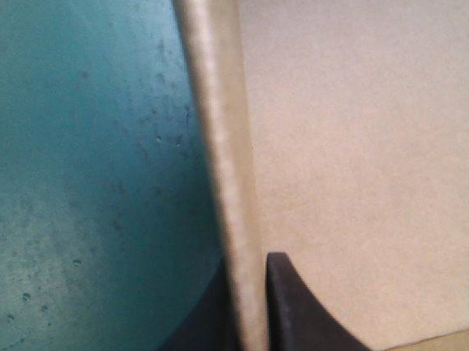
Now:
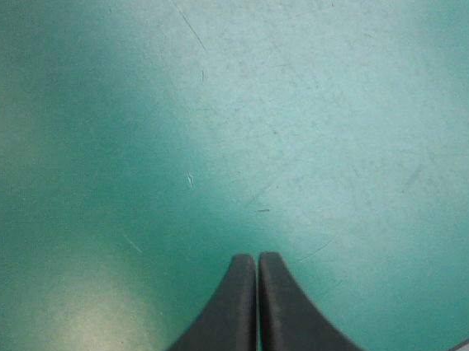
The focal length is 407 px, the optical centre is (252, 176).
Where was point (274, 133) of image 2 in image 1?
out of view
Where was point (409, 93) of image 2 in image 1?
out of view
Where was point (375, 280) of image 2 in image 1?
out of view
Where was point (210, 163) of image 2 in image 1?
out of view
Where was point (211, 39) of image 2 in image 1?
out of view
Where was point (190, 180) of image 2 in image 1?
out of view
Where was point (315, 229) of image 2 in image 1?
out of view
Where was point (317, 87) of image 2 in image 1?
out of view
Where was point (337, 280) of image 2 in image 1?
out of view
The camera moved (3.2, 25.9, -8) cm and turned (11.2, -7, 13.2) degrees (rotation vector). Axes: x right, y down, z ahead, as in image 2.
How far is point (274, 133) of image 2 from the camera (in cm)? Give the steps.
Match in image 1: out of view, so can't triangulate
Depth ≈ 26.5 cm
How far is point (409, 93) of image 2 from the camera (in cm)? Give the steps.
Match in image 1: out of view, so can't triangulate
Depth ≈ 26.6 cm
